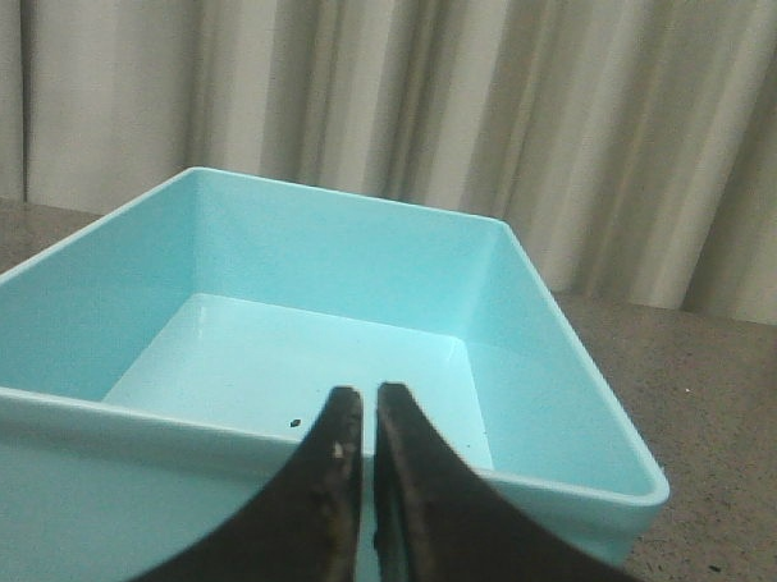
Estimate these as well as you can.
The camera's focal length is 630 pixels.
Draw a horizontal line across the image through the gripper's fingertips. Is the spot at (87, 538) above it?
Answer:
no
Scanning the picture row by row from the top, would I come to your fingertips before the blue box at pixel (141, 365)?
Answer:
no
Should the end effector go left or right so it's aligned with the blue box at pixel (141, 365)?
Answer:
left
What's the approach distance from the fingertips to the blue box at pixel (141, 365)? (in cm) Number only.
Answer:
24.9
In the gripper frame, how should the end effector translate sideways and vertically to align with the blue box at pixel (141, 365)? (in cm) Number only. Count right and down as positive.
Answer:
[-13.4, 11.1]
